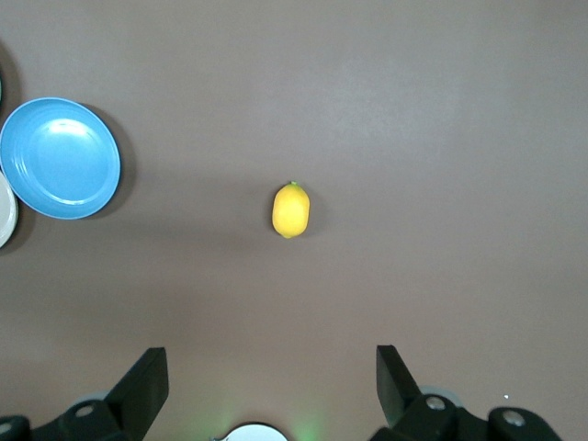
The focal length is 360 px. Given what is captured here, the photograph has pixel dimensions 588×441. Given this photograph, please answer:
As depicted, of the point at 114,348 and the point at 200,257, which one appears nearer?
the point at 200,257

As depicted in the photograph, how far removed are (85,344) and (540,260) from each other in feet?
2.850

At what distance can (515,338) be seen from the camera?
0.667 m

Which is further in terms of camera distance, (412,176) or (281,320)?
(281,320)

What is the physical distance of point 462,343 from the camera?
2.202ft

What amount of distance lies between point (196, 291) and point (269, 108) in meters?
0.354

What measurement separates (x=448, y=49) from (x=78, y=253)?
72.6 centimetres

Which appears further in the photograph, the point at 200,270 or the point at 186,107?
the point at 200,270

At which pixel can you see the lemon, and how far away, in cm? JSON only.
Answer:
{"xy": [291, 209], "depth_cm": 55.9}

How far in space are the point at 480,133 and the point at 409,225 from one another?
190mm

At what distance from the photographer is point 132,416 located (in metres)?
0.118

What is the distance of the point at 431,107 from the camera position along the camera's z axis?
57.8 centimetres

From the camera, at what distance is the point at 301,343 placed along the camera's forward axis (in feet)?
2.222

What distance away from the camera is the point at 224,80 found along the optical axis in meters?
0.575

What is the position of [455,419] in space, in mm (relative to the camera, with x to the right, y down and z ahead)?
(45, 55, 99)

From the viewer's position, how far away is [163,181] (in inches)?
24.17

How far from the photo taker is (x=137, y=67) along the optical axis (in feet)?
1.883

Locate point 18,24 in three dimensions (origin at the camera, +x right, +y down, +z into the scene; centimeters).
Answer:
(-44.2, -31.5, 56.3)
